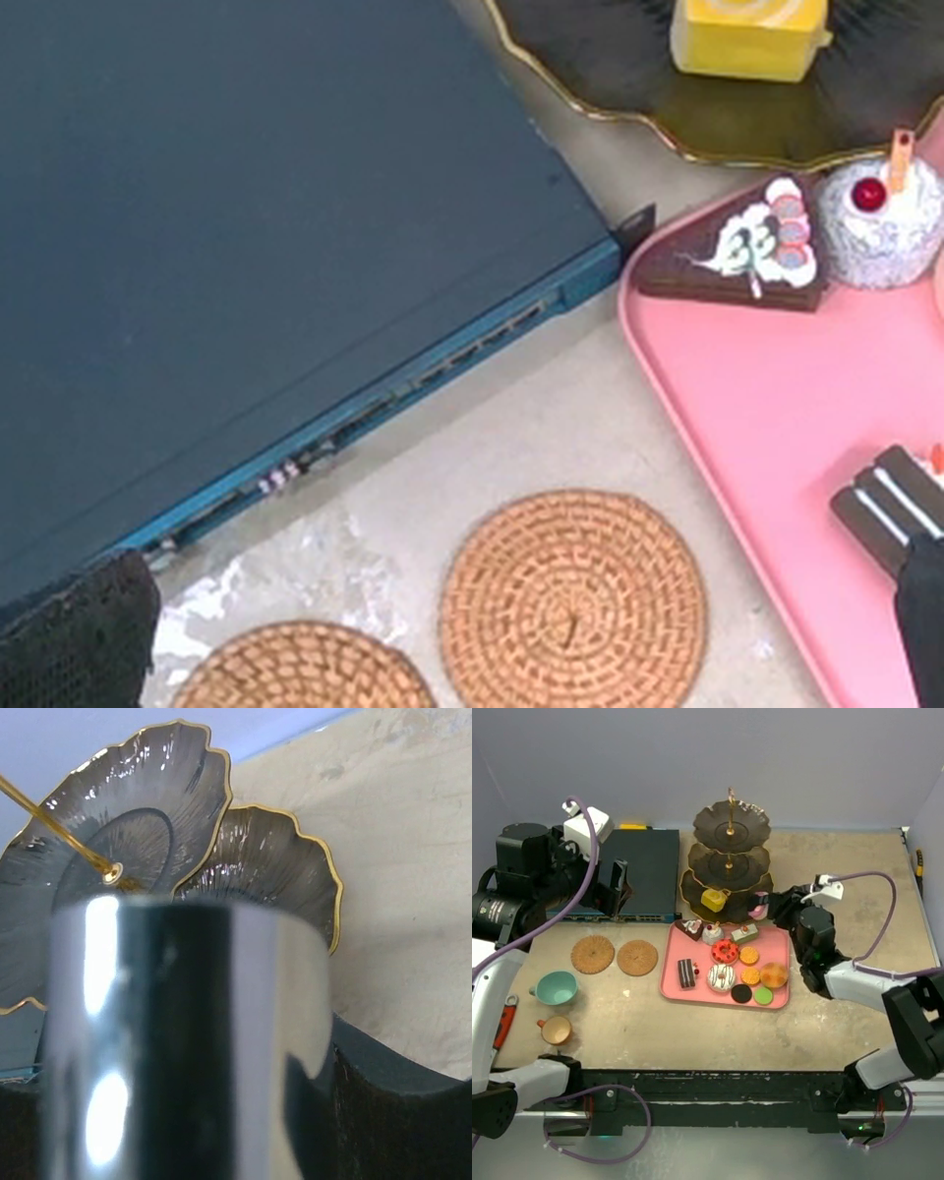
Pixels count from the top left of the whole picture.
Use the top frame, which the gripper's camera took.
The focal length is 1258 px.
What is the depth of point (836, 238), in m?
0.48
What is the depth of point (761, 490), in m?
0.48
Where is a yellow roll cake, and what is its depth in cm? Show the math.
Pixel: (749, 16)
Edge pixels: (674, 12), (827, 26)
Apparent span = sqrt((827 - 674)^2 + (26 - 12)^2) = 154 px
Actual span ≈ 5.8 cm
Distance = focal length * actual span / apparent span = 1258 * 5.8 / 154 = 47.4 cm
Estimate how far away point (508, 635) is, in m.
0.47
